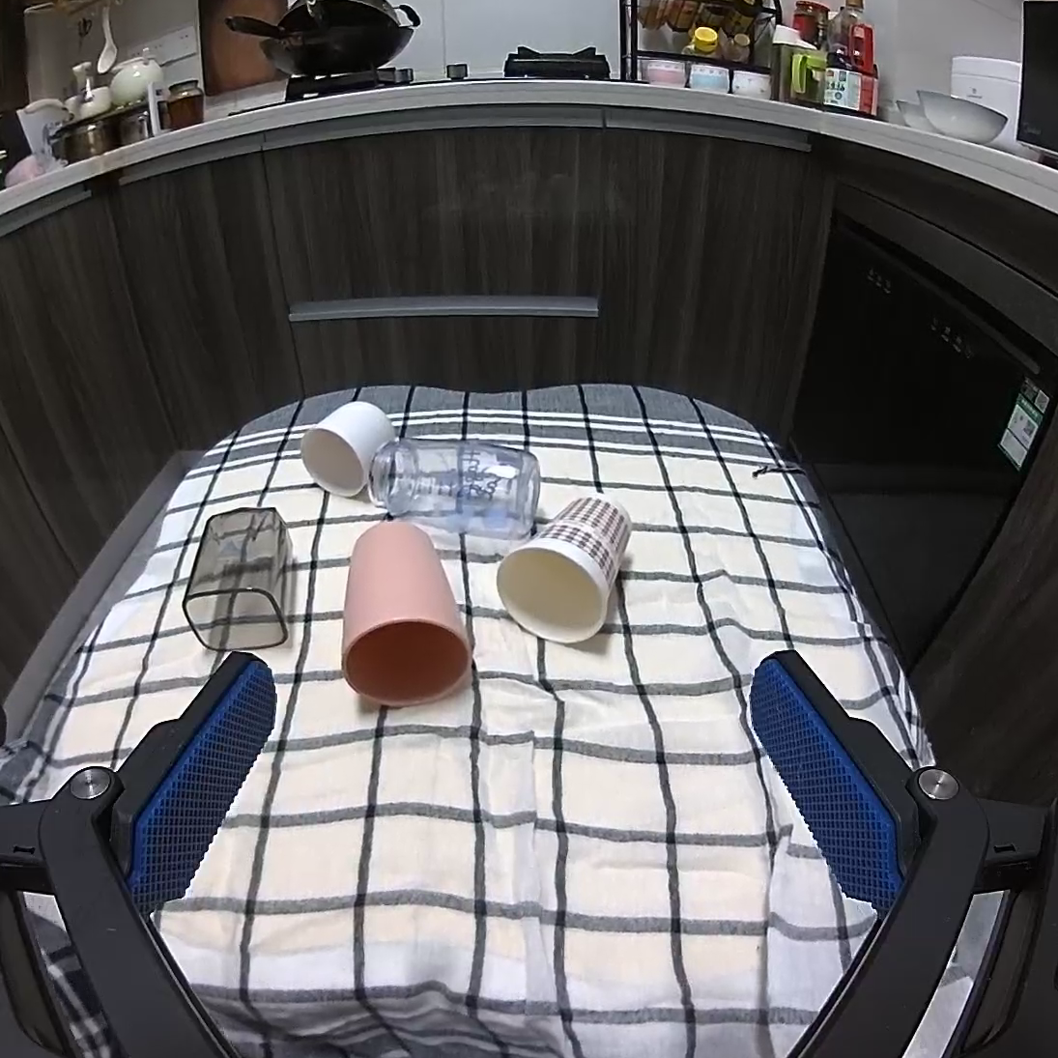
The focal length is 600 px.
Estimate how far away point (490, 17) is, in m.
1.131
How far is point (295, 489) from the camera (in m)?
0.514
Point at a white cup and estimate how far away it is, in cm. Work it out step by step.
Pixel: (338, 450)
Edge pixels: (319, 485), (369, 402)
Apparent size = √((369 − 319)² + (485 − 402)²) = 97 px
Real size ≈ 8.5 cm
Depth = focal length × real size ÷ apparent size = 600 × 8.5 ÷ 97 = 52.6 cm
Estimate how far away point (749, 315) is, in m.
1.006
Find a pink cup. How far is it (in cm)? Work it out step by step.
Pixel: (408, 651)
Edge pixels: (344, 614), (459, 614)
Apparent size = 459 − 344 = 115 px
Real size ≈ 6.6 cm
Depth = focal length × real size ÷ apparent size = 600 × 6.6 ÷ 115 = 34.4 cm
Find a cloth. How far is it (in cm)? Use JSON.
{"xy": [553, 870], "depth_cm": 25.5}
